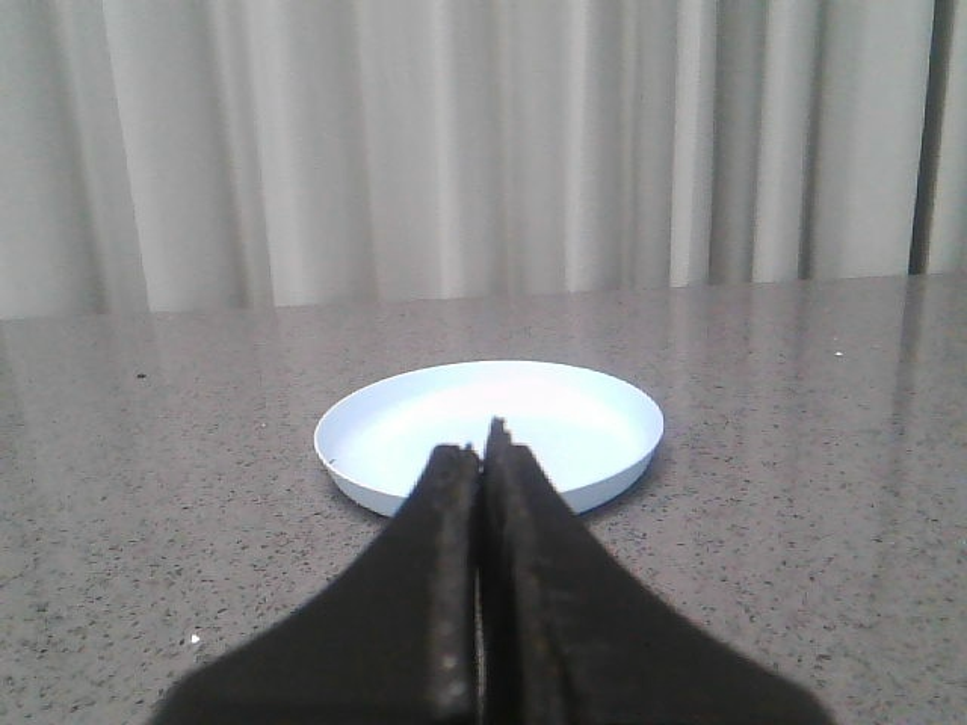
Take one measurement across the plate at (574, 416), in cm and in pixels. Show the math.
True size ~ 18.0 cm
Opposite edges: (313, 439), (662, 436)
Size in pixels = sqrt((662 - 313)**2 + (439 - 436)**2) = 349 px
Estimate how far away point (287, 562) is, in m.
0.313
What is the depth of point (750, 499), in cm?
34.5
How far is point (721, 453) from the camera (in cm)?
39.2
